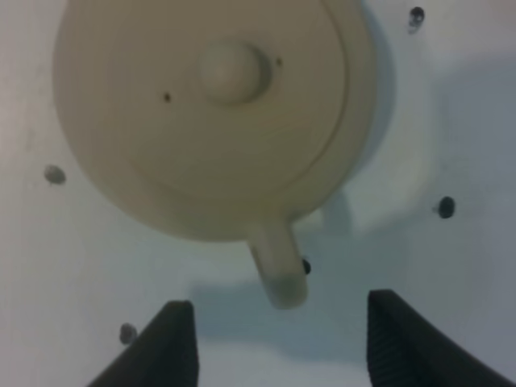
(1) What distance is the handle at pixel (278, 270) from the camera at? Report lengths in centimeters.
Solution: 13.1 centimeters.
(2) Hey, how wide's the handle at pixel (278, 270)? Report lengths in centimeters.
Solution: 1.2 centimeters.
